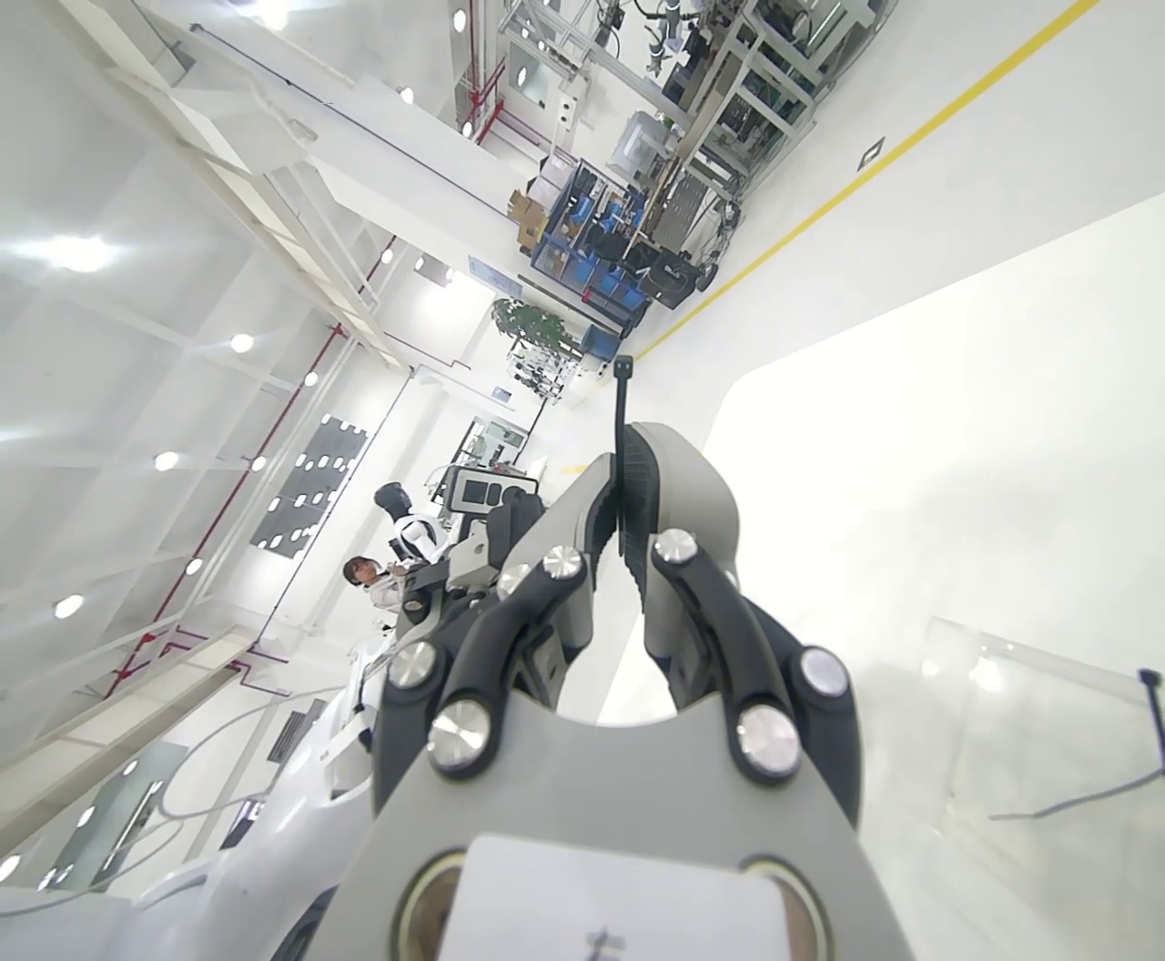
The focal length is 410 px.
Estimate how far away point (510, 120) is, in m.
5.70
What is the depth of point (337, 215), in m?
4.97
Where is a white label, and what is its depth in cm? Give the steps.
Location: (528, 899)
Edges: (455, 898), (780, 898)
Size in the image = 780 − 455 = 325 px
Actual size ≈ 3.5 cm
Depth = focal length × actual size / size in the image = 410 × 3.5 / 325 = 4.4 cm
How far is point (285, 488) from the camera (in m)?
6.00
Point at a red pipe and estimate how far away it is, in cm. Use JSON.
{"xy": [338, 331], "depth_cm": 640.4}
